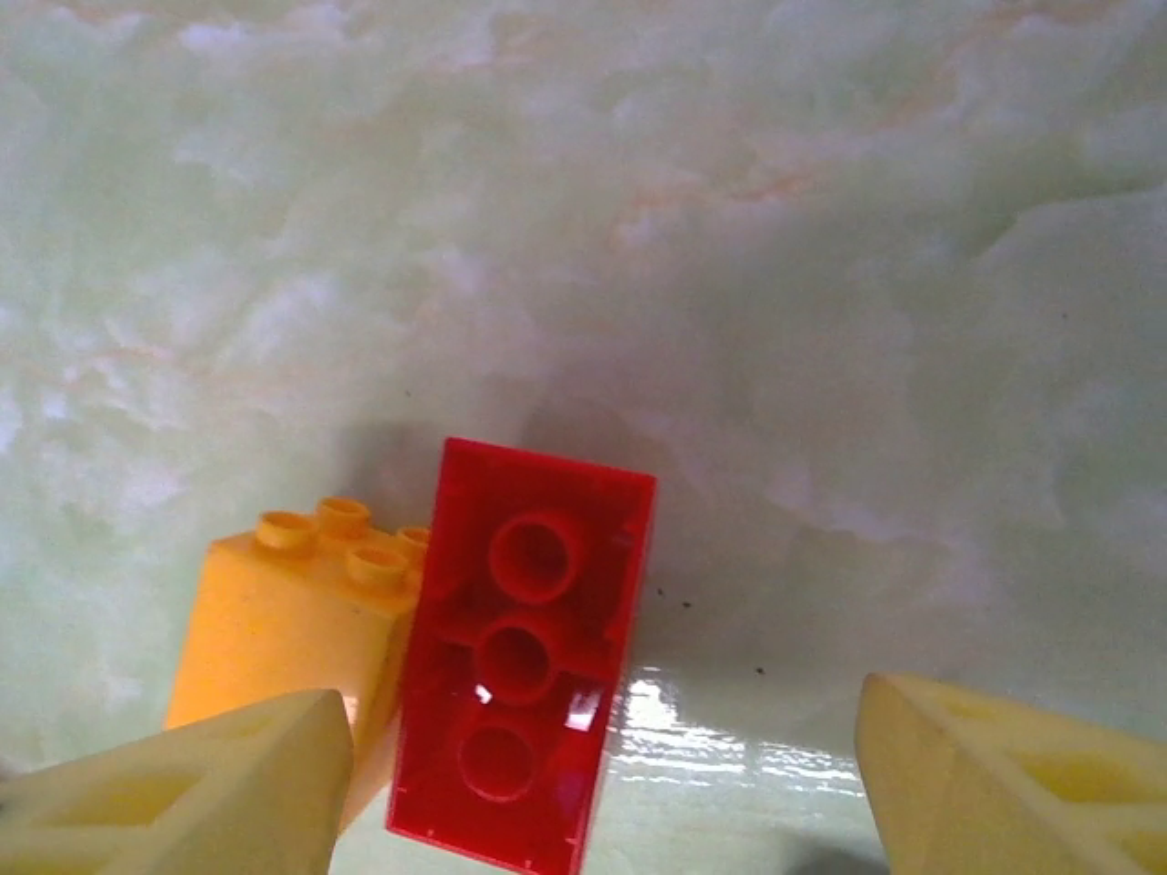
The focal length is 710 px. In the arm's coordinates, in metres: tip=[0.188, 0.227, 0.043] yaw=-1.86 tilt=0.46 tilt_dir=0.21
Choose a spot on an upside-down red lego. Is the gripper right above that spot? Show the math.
Upside-down red lego: pixel (518, 657)
Going straight down, the gripper lands at: (617, 687)
Offset right in the image ≈ -0.016 m
Offset up in the image ≈ 0.004 m
Image right, in the arm's axes = (cos(yaw), sin(yaw)) = (cos(-1.86), sin(-1.86)) = (-0.285, -0.958)
Image up, in the arm's axes = (-sin(yaw), cos(yaw)) = (0.958, -0.285)
Move = offset right × image right + offset up × image up = -0.016 × (-0.285, -0.958) + 0.004 × (0.958, -0.285) = (0.008, 0.014) m
New position = tip + move = (0.188, 0.227) + (0.008, 0.014) = (0.196, 0.241) m
Distance to move = √(0.008² + 0.014²) = 0.016 m
Lined up (within 0.02 m)? 0.016 < 0.02, so yes
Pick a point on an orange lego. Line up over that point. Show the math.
Orange lego: pixel (292, 620)
Going straight down, the gripper lands at: (617, 687)
Offset right in the image ≈ -0.045 m
Offset up in the image ≈ 0.012 m
Image right, in the arm's axes = (cos(yaw), sin(yaw)) = (cos(-1.86), sin(-1.86)) = (-0.285, -0.958)
Image up, in the arm's axes = (-sin(yaw), cos(yaw)) = (0.958, -0.285)
Move = offset right × image right + offset up × image up = -0.045 × (-0.285, -0.958) + 0.012 × (0.958, -0.285) = (0.024, 0.040) m
New position = tip + move = (0.188, 0.227) + (0.024, 0.040) = (0.212, 0.267) m
Distance to move = √(0.024² + 0.040²) = 0.047 m
Lined up to begin with (within 0.02 m)? 0.047 ≥ 0.02, so no
